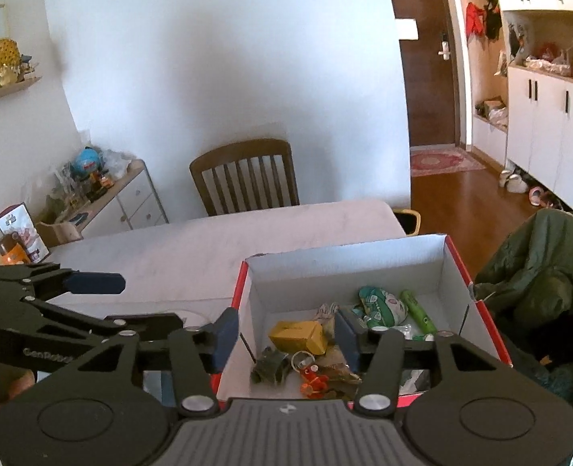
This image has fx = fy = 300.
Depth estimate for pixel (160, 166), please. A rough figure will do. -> Pixel (160, 166) sits about 1.40 meters away.
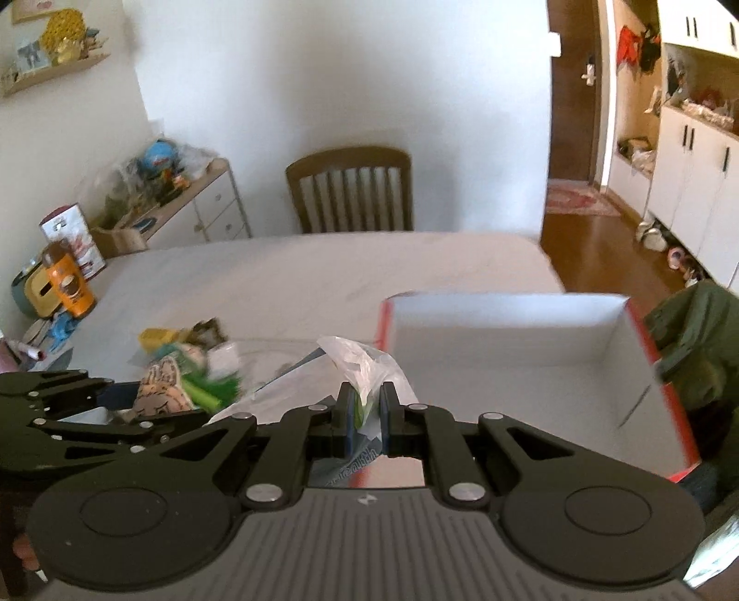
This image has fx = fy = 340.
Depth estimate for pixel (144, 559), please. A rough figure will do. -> Pixel (144, 559) sits about 0.03 meters away.
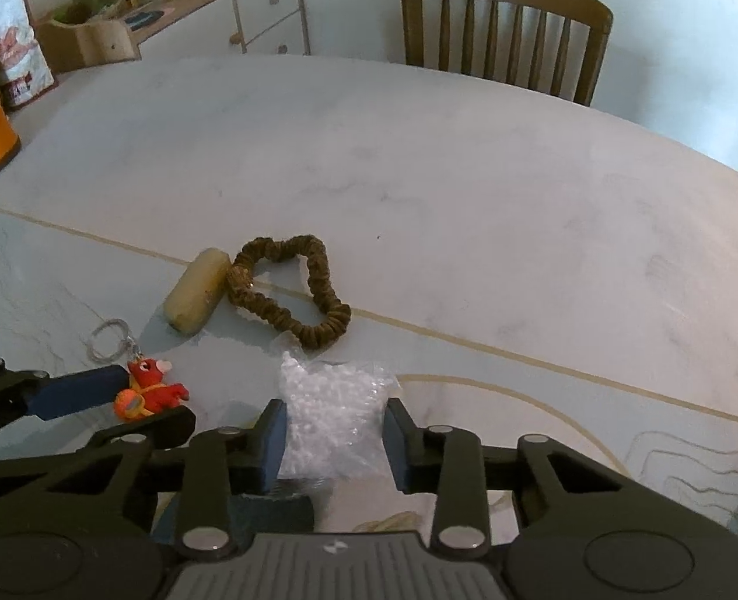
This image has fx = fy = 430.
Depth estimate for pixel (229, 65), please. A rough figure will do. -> Pixel (229, 65) sits about 0.44 meters away.
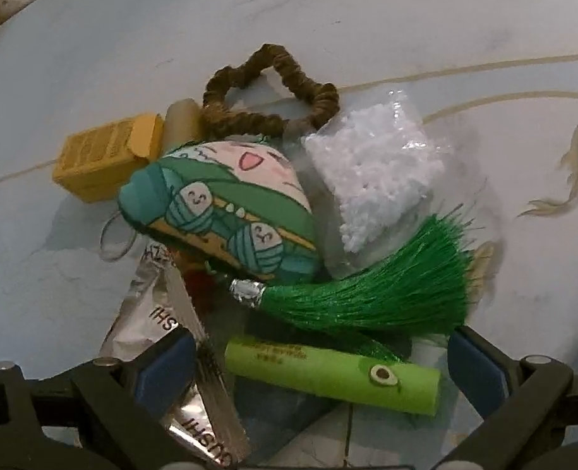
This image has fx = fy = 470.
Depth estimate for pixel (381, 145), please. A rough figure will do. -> Pixel (381, 145) sits about 0.18 meters away.
